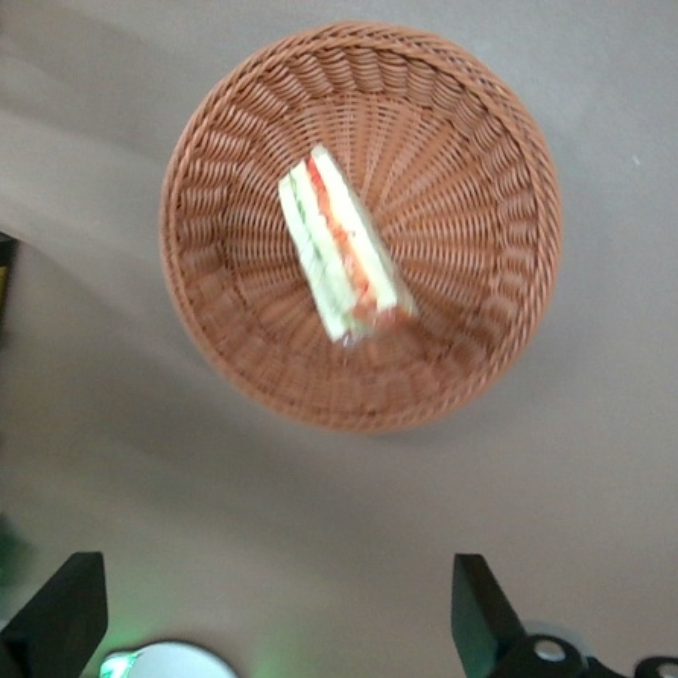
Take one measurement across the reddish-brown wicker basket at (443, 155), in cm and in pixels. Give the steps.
Actual size ≈ 29.0 cm
Edges: (161, 227), (560, 227)
Size in the image = 560 − 161 = 399 px
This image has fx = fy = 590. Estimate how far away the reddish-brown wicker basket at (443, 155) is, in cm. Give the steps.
Depth = focal length × actual size / size in the image = 590 × 29.0 / 399 = 42.9 cm
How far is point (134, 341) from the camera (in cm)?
54.3
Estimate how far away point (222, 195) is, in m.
0.470
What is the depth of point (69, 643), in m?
0.127
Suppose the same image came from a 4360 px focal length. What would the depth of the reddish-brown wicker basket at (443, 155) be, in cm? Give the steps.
Depth = focal length × actual size / size in the image = 4360 × 29.0 / 399 = 316.9 cm
